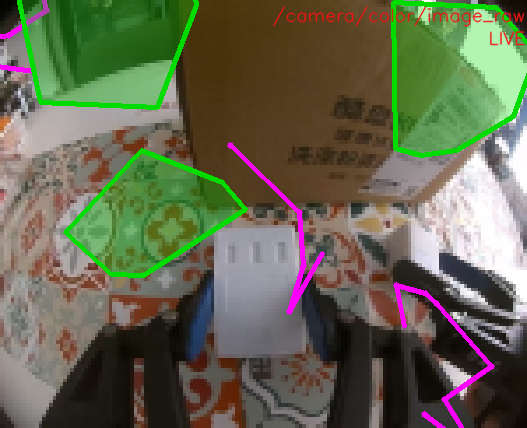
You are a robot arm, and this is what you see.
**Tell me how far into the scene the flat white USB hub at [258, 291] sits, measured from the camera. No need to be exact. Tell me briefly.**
About 11 centimeters from the camera.

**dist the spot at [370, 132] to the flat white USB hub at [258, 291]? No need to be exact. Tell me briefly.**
Straight line: 11 centimeters.

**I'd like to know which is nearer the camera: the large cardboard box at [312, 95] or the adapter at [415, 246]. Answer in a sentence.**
It's the large cardboard box.

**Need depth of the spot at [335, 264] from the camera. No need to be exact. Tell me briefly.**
Approximately 14 centimeters.

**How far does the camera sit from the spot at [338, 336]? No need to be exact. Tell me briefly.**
Depth: 7 centimeters.

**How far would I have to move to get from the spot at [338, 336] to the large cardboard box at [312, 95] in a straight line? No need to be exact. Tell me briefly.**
Approximately 10 centimeters.

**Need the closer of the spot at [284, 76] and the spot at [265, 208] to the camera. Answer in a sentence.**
Pretty sure it's the spot at [284, 76].

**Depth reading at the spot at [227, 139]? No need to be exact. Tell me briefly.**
Around 10 centimeters.

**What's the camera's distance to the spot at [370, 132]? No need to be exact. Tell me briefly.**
Roughly 10 centimeters from the viewpoint.

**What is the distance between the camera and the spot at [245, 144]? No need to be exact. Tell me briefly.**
Close to 10 centimeters.

